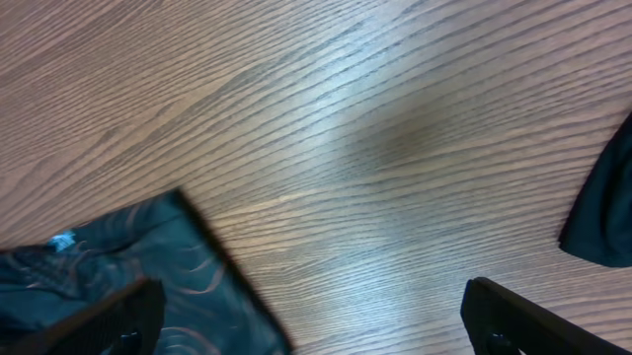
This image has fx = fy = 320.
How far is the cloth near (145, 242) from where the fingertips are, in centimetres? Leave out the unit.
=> 31.3
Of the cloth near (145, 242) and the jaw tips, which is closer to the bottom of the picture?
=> the jaw tips
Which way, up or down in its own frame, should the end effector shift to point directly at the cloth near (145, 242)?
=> down
